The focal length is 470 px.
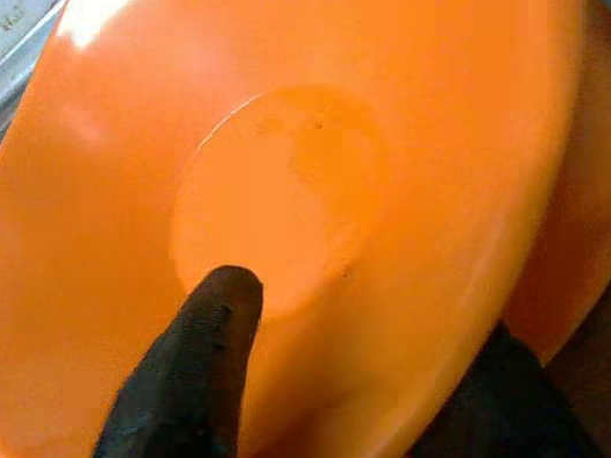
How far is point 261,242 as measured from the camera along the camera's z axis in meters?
0.164

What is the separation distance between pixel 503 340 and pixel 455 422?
1.3 cm

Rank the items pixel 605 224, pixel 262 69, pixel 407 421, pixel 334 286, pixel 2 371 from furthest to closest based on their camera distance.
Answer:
pixel 262 69
pixel 2 371
pixel 334 286
pixel 605 224
pixel 407 421

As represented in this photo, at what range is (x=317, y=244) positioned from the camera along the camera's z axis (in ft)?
0.488

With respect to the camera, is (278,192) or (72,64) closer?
(278,192)

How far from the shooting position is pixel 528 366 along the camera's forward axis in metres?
0.063

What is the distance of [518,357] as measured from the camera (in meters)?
0.063

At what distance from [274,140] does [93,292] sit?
0.094m

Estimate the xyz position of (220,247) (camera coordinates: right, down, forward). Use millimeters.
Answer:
(-32, 7, 176)

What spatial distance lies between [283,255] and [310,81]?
67 mm

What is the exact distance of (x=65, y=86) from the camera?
0.197 m

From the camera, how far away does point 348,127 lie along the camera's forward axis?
0.159 meters

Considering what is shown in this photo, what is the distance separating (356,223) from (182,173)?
9.3 cm

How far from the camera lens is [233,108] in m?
0.196

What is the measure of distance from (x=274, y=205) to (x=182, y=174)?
57mm

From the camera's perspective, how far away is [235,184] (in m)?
0.182

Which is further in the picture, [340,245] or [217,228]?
[217,228]

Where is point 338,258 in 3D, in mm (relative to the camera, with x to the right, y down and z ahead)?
(10, 9, 142)

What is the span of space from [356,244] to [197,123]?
0.101m

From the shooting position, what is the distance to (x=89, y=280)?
0.188 metres

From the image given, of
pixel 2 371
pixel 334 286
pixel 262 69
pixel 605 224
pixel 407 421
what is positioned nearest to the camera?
pixel 407 421

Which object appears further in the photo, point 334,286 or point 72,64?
point 72,64

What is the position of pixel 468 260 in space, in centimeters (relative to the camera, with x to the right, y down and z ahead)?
(2.2, 0.4, 6.5)
